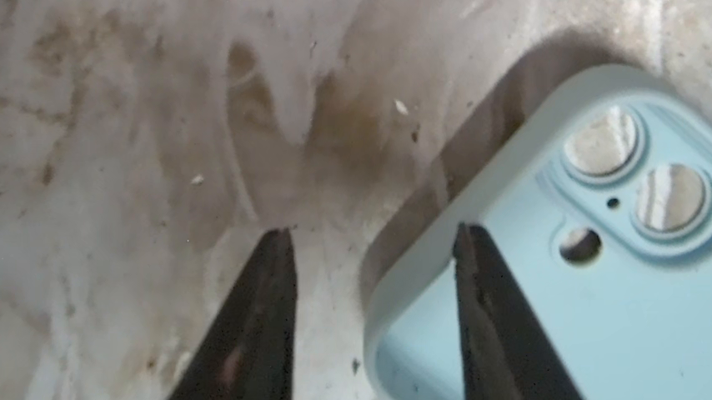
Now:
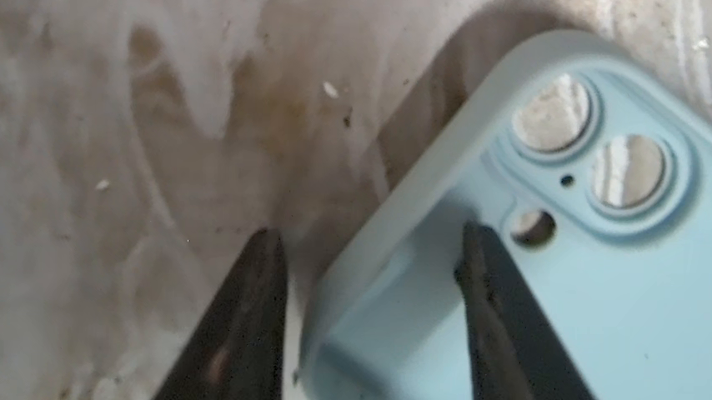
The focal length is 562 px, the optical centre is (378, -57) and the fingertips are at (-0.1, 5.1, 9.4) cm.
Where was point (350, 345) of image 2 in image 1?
[408, 339]
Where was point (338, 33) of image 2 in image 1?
[412, 57]
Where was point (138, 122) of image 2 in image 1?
[232, 126]
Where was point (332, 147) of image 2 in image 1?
[400, 159]
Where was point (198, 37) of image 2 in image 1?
[288, 54]
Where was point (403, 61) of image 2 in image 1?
[468, 85]
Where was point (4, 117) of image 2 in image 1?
[118, 114]
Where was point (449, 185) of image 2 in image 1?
[505, 200]
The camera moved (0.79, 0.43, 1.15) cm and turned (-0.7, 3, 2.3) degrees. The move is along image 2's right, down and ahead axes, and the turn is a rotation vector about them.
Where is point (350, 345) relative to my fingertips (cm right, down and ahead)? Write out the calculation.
Match in image 1: (408, 339)
Lens distortion: small
Without the rotation = (408, 339) rotated by (0.7, -3, -2.3) degrees = (394, 327)
Disparity in x = 394 - 350 = 44 px
Pixels from centre = 394 - 378 = 16 px
Depth = (focal length * move right - pixels from centre * move ahead) / disparity = (562 * 0.79 - 16 * 1.15) / 44 = (443.98 - 18.4) / 44 = 425.58 / 44 = 9.7 cm
Right of the camera ~ -0.5 cm
Down from the camera ~ 6.4 cm
Offset = (right, down, depth) - fingertips = (-0.5, 6.4, 9.7) - (-0.1, 5.1, 9.4) = (-0.4, 1.3, 0.3) cm
Between the fingers? maybe
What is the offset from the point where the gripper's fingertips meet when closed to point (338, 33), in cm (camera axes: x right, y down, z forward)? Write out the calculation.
Match in image 1: (412, 57)
Lens distortion: small
Without the rotation = (412, 57) rotated by (0.7, -3, -2.3) degrees = (387, 49)
Disparity in x = 387 - 338 = 49 px
Pixels from centre = 387 - 378 = 9 px
Depth = (focal length * move right - pixels from centre * move ahead) / disparity = (562 * 0.79 - 9 * 1.15) / 49 = (443.98 - 10.35) / 49 = 433.63 / 49 = 8.8 cm
Right of the camera = (x - centre x) * depth / focal length = (338 - 378) * 8.8 / 562 = -0.6 cm
Down from the camera = (y - centre y) * depth / focal length = (33 - (-57)) * 8.8 / 562 = 1.4 cm
Offset = (right, down, depth) - fingertips = (-0.6, 1.4, 8.8) - (-0.1, 5.1, 9.4) = (-0.5, -3.7, -0.6) cm
Between the fingers? no
